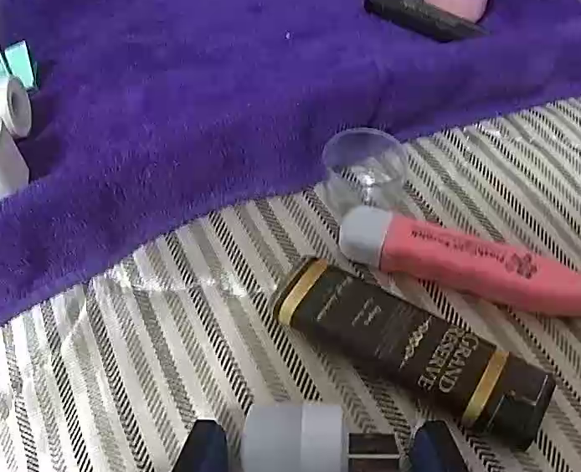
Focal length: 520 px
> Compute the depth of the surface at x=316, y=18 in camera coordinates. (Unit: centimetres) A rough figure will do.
25 centimetres
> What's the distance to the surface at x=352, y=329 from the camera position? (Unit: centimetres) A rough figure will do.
13 centimetres
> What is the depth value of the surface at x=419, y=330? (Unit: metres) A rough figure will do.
0.13 metres
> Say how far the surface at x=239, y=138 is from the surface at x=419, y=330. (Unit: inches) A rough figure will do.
3 inches
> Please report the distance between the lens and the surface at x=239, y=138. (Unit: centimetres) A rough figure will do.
15 centimetres
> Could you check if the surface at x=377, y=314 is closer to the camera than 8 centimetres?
no
